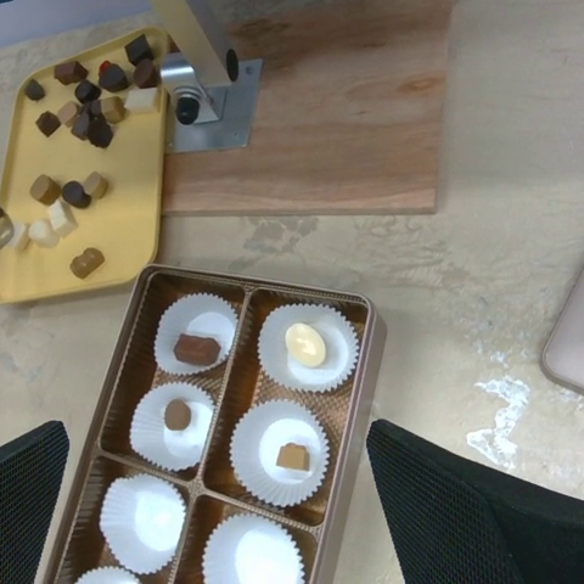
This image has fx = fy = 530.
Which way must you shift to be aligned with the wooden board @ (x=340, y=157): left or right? right
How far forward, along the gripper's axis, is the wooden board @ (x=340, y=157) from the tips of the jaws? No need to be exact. 334 millimetres
